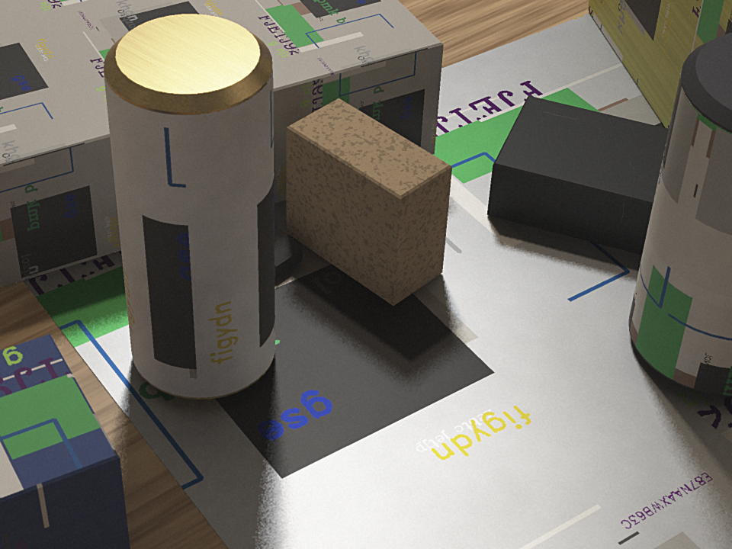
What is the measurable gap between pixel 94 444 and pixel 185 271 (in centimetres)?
7.9

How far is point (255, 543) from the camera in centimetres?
48.9

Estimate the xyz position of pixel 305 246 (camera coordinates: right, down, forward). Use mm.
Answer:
(-25, -11, 602)

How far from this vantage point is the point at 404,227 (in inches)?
21.76

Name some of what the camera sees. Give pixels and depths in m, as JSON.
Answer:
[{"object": "can", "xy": [195, 201], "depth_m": 0.470}]

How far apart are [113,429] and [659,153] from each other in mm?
251

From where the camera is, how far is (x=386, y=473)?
51.4cm

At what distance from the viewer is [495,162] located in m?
0.603

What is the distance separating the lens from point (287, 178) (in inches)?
23.13

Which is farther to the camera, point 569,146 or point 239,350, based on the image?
point 569,146

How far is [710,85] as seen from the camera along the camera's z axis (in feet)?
1.582

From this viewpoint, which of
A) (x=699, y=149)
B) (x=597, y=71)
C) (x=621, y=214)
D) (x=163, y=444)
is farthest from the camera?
(x=597, y=71)

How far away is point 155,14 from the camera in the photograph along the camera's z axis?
2.035ft

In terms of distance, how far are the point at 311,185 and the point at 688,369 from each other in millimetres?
160

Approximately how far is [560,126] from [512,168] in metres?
0.037

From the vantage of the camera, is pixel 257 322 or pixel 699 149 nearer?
pixel 699 149

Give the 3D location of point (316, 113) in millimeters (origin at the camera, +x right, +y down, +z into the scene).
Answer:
(-19, -63, 577)

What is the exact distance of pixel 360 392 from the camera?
0.542 meters
